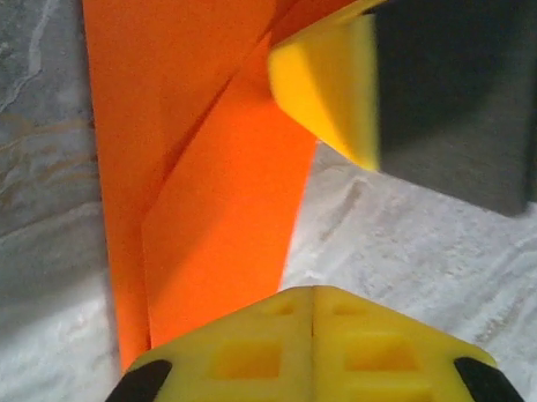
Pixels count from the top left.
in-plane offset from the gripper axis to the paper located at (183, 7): 3.0 centimetres left, then 5.4 centimetres up
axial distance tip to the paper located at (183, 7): 4.3 centimetres
